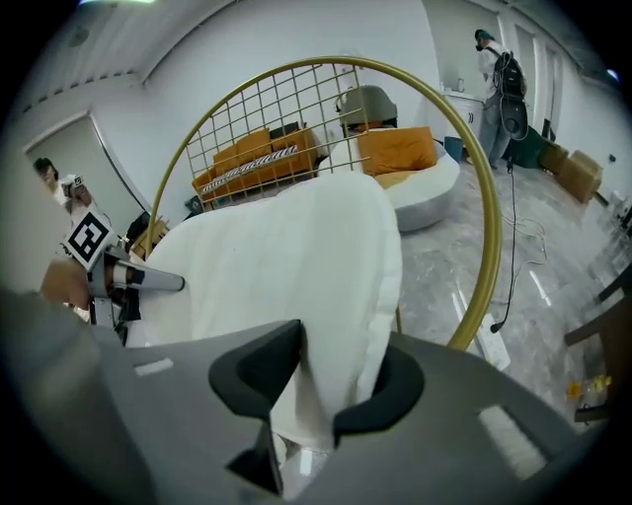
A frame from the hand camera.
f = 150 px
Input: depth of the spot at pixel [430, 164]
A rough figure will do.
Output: 0.7m
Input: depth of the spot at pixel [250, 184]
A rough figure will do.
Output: 1.7m
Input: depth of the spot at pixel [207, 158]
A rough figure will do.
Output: 1.9m
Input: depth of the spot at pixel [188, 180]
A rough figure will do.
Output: 2.0m
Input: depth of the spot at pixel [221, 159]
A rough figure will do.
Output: 1.8m
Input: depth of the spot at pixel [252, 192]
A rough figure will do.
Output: 1.9m
